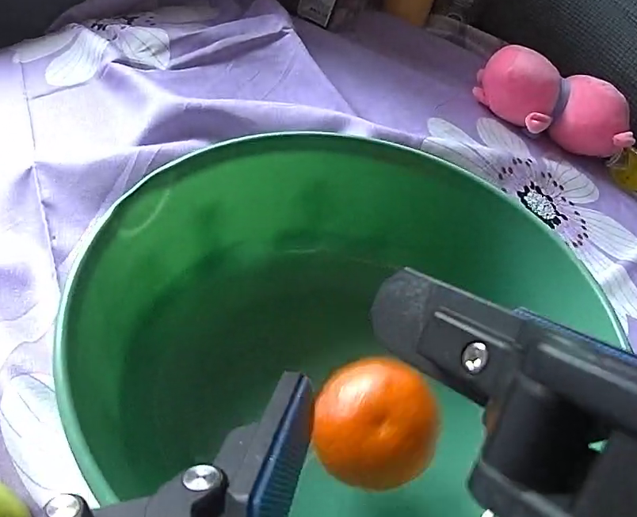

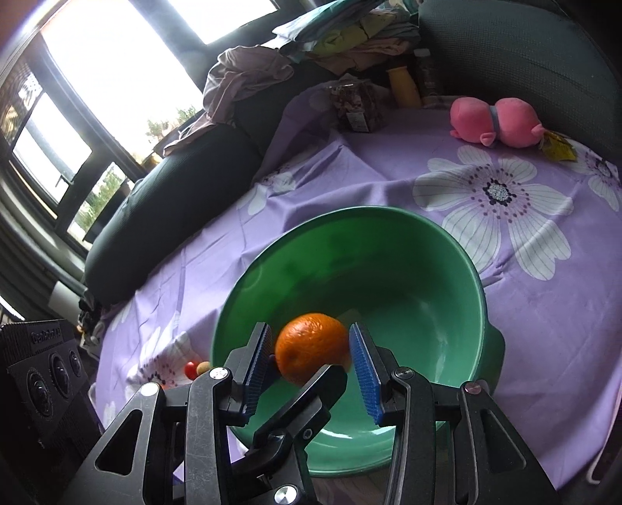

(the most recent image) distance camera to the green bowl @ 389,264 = 21.9cm
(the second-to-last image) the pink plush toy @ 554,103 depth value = 44.0cm
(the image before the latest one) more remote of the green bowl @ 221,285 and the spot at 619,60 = The spot at 619,60
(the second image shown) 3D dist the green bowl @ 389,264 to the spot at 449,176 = 16.7cm
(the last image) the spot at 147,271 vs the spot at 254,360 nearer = The spot at 254,360
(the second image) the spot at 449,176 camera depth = 26.4cm
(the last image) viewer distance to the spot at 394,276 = 21.7cm
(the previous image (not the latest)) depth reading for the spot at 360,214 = 24.6cm
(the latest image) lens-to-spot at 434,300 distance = 17.6cm
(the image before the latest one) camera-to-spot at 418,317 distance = 9.9cm
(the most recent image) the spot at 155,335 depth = 37.3cm
